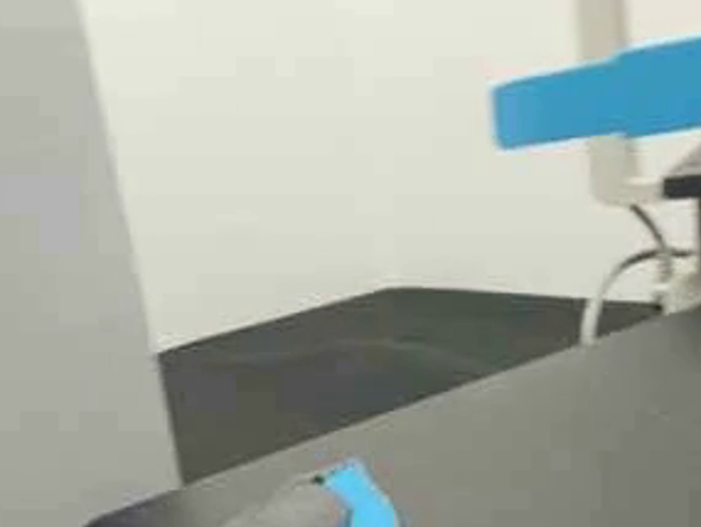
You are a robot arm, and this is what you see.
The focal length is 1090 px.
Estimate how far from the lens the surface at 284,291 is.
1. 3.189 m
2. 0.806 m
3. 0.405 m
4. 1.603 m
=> 4
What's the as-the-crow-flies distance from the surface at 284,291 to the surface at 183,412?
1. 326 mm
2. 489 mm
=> 2
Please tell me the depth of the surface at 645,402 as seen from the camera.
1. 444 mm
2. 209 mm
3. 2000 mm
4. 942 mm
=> 1
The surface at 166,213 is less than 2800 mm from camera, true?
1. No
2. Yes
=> 2
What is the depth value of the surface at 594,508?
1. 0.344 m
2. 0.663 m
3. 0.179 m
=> 1
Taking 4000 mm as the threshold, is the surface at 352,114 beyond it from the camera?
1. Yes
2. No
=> 2
